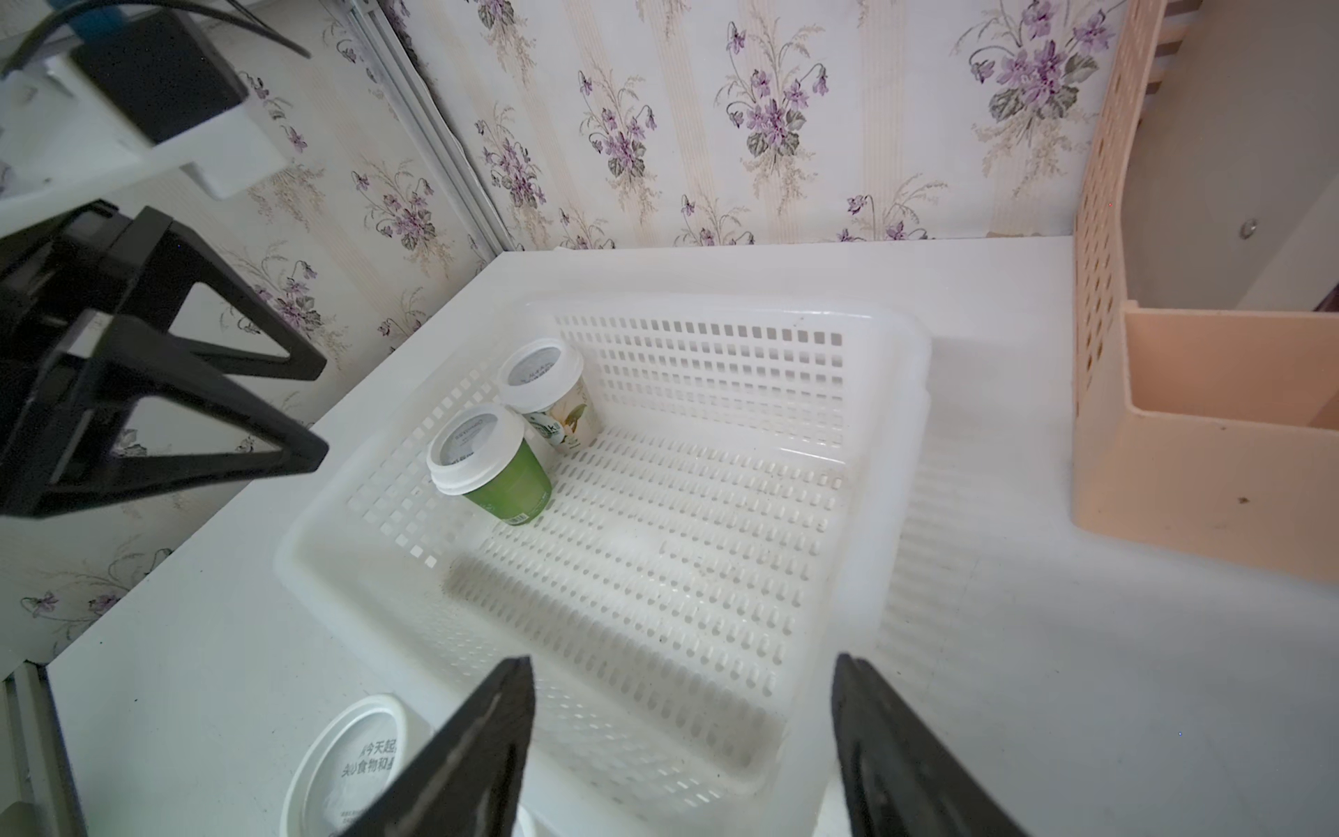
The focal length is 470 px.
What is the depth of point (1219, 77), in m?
0.264
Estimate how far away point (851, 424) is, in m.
0.314
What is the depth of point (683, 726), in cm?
25.4
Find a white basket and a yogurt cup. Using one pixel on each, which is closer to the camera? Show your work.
White basket: at (690, 582), depth: about 31.0 cm
Yogurt cup: at (541, 388), depth: about 37.4 cm
Depths: 31.0 < 37.4
Closer: white basket
